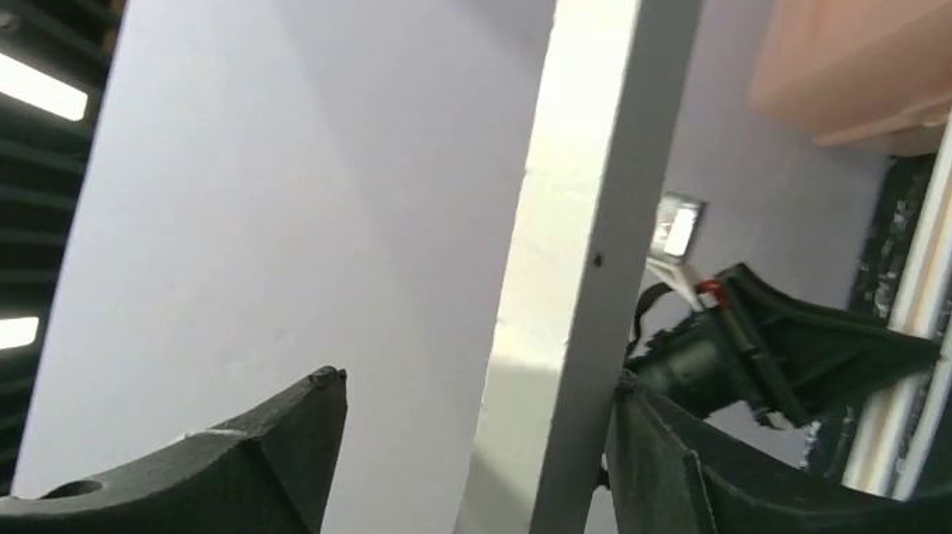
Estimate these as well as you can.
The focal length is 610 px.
the metal strip at pixel 941,229 side relative to gripper (left/right): right
the metal strip at pixel 941,229 depth: 13 inches
